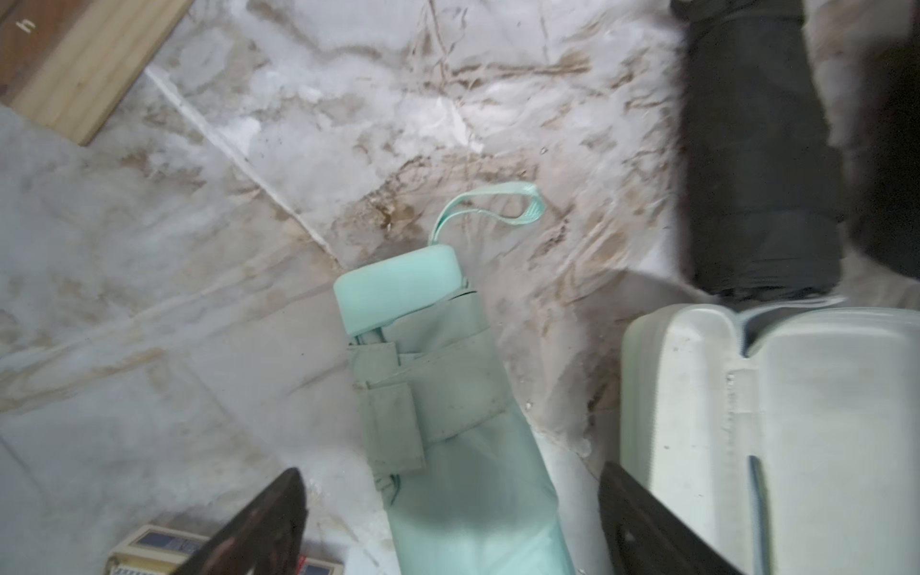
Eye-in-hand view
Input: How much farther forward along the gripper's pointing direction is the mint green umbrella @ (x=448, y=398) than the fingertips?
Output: 2.8 centimetres
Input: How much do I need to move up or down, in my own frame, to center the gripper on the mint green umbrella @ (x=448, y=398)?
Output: Up 0.4 centimetres
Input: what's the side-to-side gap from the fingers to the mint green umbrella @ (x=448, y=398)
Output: Left 0.2 centimetres
